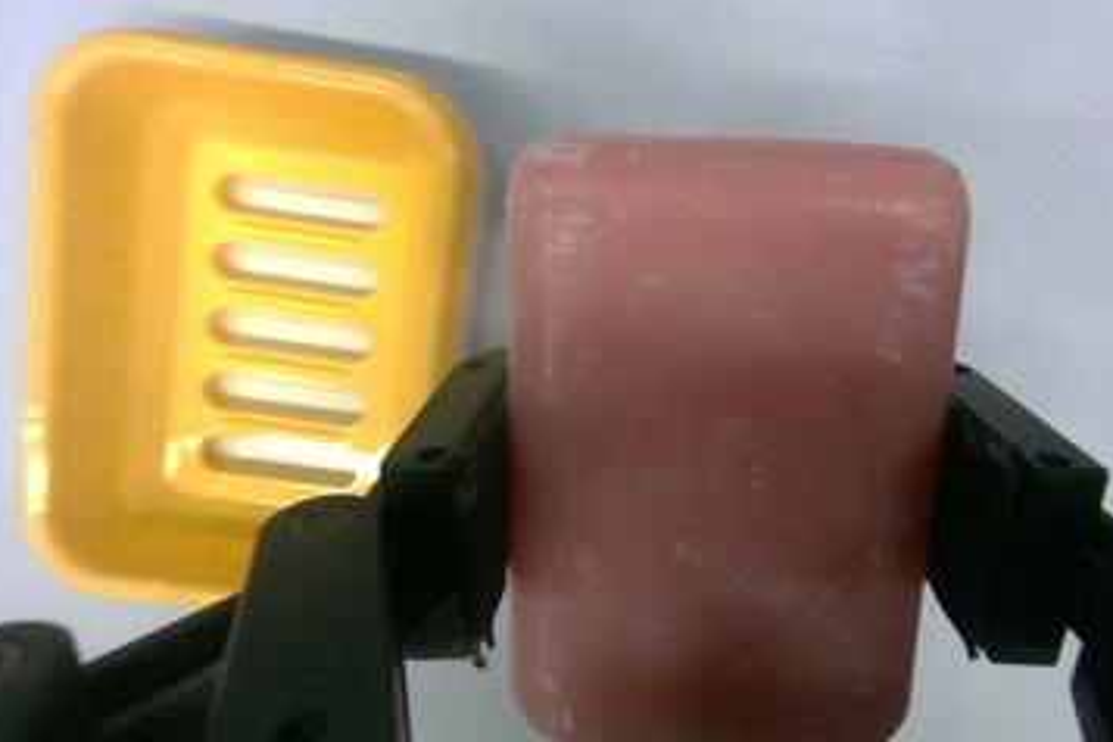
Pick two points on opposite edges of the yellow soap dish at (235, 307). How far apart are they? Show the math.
Physical size ≈ 9.5 cm
Opposite edges: (30, 311), (460, 335)
Size in the image = √((460 - 30)² + (335 - 311)²) = 431 px
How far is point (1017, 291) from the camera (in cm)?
19.6
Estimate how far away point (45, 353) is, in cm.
15.2
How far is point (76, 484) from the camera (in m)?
0.163
